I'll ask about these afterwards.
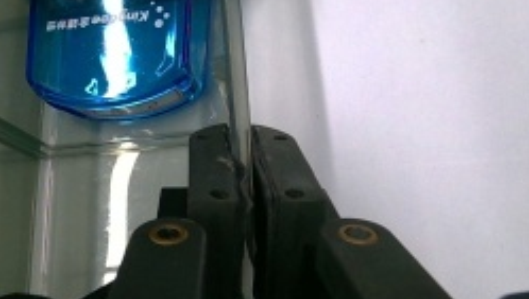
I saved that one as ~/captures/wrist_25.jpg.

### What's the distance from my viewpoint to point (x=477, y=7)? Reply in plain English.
About 13.0 cm from the camera.

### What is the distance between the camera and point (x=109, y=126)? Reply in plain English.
Around 13.5 cm.

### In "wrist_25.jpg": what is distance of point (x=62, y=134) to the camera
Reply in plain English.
13.6 cm or so.

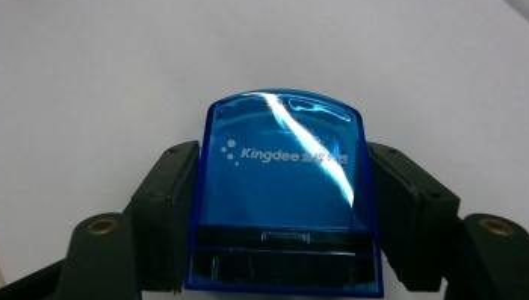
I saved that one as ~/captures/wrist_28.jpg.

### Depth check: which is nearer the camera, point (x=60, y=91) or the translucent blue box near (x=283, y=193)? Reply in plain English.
It looks like the translucent blue box near (x=283, y=193) is nearer.

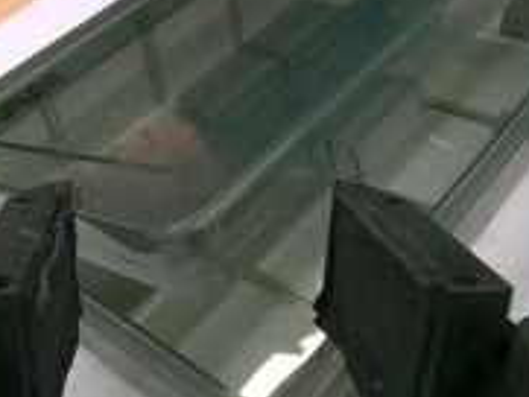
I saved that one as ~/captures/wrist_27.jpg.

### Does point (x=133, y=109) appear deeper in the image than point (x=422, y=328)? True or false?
True

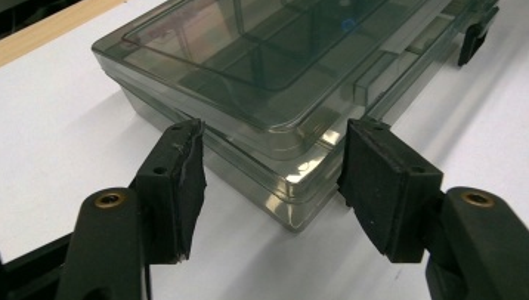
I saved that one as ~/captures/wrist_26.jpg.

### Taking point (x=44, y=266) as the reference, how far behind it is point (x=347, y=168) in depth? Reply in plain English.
Point (x=347, y=168) is farther by 3.5 cm.

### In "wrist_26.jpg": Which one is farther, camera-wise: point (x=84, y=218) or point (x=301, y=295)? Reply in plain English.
I think point (x=301, y=295).

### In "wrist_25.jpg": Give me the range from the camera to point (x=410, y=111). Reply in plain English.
I'd estimate 12.5 cm.

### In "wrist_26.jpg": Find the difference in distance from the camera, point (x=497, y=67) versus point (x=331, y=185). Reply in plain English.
Point (x=497, y=67) is 5.6 cm farther back.

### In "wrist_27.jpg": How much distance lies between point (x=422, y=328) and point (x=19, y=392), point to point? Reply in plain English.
~5.0 cm

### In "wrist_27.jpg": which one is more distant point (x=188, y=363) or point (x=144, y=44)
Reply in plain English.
Point (x=144, y=44) sits farther back.

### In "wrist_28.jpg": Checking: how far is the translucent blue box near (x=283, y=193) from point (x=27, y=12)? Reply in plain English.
Close to 13.6 cm.

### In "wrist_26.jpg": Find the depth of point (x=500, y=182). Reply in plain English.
14.5 cm or so.

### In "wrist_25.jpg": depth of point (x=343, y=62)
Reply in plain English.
I'd say 13.1 cm.

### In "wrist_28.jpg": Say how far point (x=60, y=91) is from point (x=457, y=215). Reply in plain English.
Straight line: 13.5 cm.

